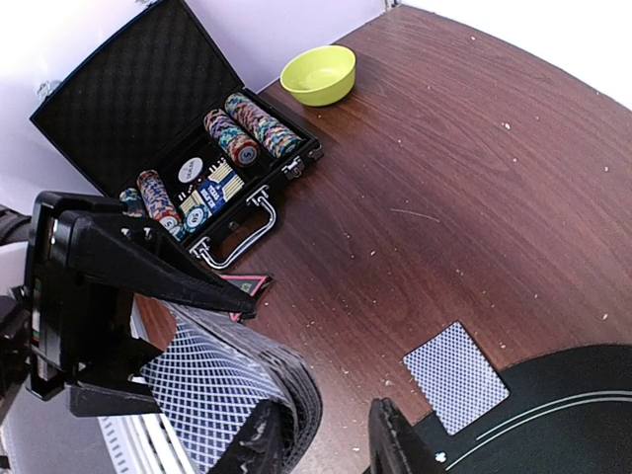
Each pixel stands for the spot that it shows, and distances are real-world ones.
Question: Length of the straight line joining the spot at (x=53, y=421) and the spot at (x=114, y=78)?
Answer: Estimated: 55.5 cm.

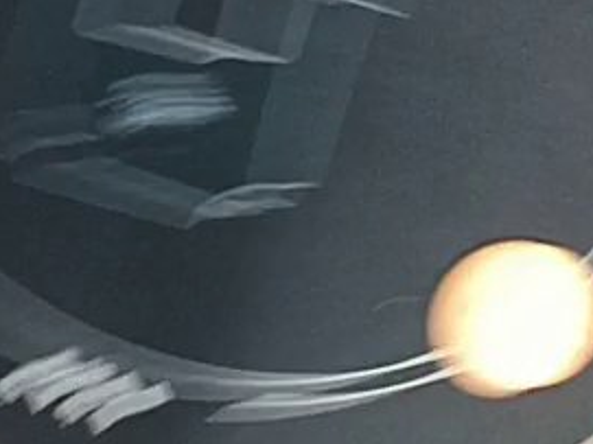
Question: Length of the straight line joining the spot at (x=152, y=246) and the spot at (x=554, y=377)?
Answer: Estimated: 14.0 cm.

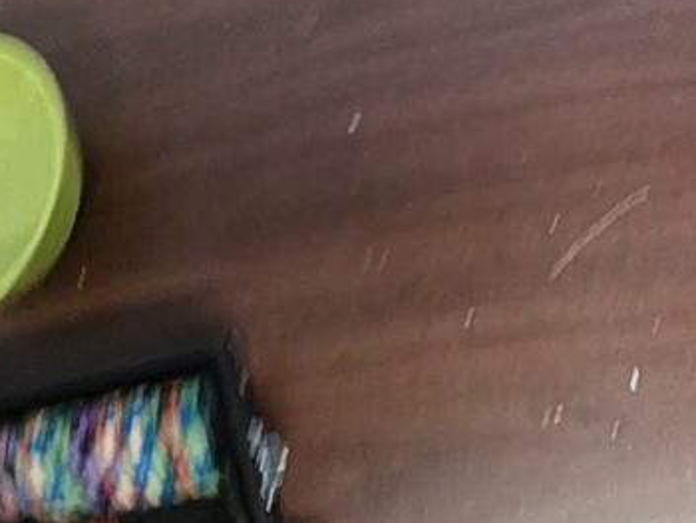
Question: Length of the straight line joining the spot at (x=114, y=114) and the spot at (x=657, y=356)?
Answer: Estimated: 25.1 cm.

